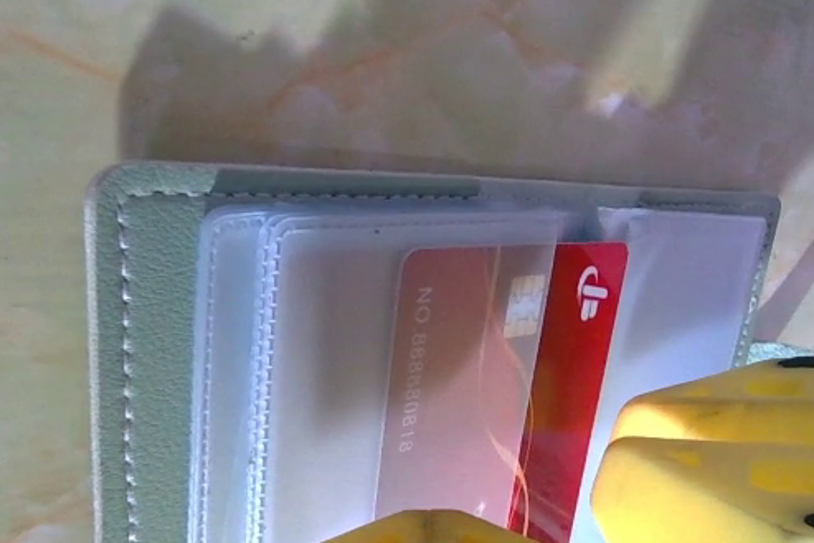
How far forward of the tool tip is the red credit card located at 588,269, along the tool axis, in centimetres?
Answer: 3.9cm.
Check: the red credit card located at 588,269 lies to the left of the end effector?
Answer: Nope.
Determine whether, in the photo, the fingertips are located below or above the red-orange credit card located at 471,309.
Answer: Below.
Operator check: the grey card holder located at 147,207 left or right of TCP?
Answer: Left.
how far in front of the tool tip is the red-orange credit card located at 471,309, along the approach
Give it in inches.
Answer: 0.9in.
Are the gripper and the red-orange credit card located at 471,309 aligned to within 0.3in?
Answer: Nope.
